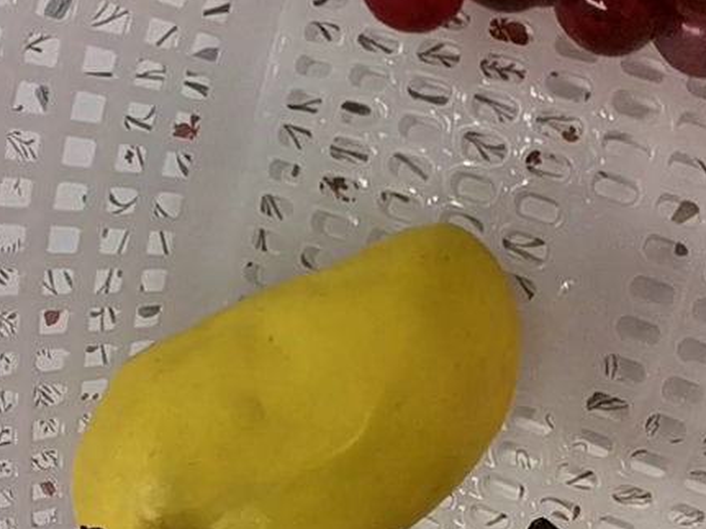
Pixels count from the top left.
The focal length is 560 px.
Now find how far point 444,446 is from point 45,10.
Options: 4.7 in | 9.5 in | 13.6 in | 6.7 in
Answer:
4.7 in
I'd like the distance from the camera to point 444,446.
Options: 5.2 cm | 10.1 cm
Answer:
10.1 cm
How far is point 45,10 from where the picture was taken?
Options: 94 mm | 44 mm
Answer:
94 mm
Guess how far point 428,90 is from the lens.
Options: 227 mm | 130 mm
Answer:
130 mm
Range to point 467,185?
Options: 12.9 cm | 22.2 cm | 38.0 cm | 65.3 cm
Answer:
12.9 cm
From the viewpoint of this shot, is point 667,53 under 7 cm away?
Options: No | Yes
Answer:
No
